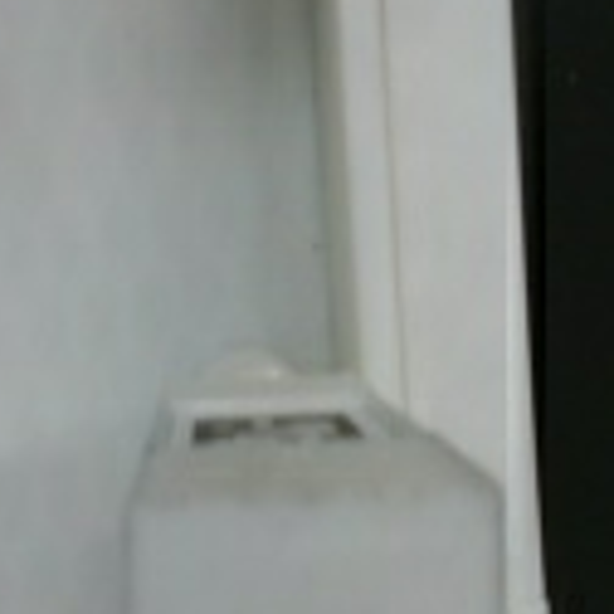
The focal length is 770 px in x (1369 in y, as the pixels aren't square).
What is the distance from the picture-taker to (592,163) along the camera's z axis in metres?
0.159

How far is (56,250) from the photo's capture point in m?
0.141

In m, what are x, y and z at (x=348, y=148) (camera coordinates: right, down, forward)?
(0.007, -0.014, 0.125)

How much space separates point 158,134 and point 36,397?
3.6 cm

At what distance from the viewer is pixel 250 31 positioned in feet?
0.474

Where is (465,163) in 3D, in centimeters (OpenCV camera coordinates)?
(2.5, -1.3, 12.5)

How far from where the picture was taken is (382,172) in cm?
12.6

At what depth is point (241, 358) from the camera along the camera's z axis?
14.7cm

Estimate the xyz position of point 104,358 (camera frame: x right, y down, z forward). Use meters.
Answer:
(-0.038, 0.005, 0.143)

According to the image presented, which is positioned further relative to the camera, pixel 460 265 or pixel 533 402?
pixel 533 402

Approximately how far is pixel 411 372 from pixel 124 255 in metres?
0.055

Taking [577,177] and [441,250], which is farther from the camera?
[577,177]

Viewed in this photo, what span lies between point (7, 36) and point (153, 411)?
0.155ft

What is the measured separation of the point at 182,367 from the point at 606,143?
0.087 metres

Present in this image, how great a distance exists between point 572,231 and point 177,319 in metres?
0.079

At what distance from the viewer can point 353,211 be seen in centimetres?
12.5

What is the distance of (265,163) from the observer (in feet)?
0.478

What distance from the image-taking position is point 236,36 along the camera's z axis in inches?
5.68

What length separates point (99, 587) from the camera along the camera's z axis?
0.144m

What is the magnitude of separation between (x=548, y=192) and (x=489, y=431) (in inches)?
1.68
